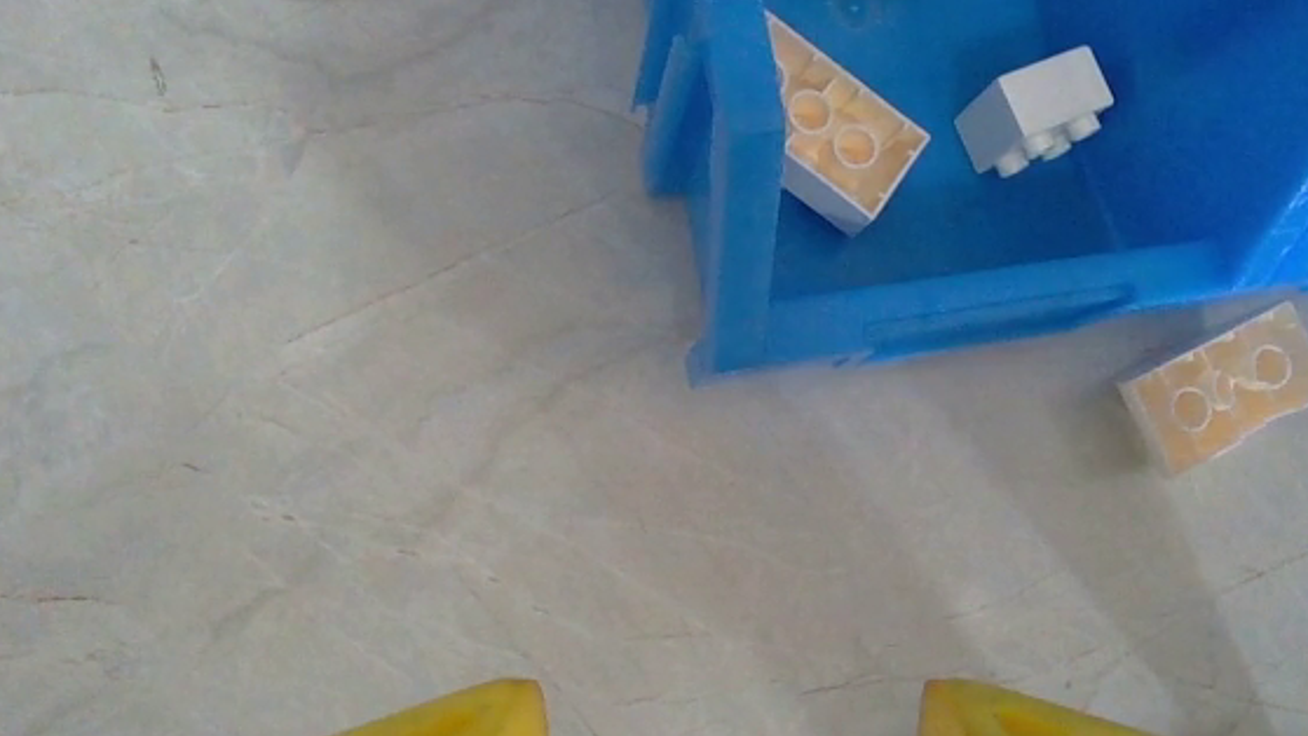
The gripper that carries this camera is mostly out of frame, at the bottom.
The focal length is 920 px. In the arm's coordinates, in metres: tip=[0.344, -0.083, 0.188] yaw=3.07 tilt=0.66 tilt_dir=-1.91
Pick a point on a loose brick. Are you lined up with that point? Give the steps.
Loose brick: at (1224, 387)
Spot straight below the gripper: (607, 615)
Offset right in the image ~ 0.182 m
Offset up in the image ~ 0.065 m
Image right, in the arm's axes = (cos(yaw), sin(yaw)) = (cos(3.07), sin(3.07)) = (-0.997, 0.072)
Image up, in the arm's axes = (-sin(yaw), cos(yaw)) = (-0.072, -0.997)
Move = offset right * image right + offset up * image up = 0.182 * (-0.997, 0.072) + 0.065 * (-0.072, -0.997) = (-0.186, -0.052) m
Target = tip + move = (0.344, -0.083) + (-0.186, -0.052) = (0.158, -0.135) m
Length of the move = sqrt((-0.186)**2 + (-0.052)**2) = 0.193 m
Lined up (within 0.02 m)? 0.193 >= 0.02, so no
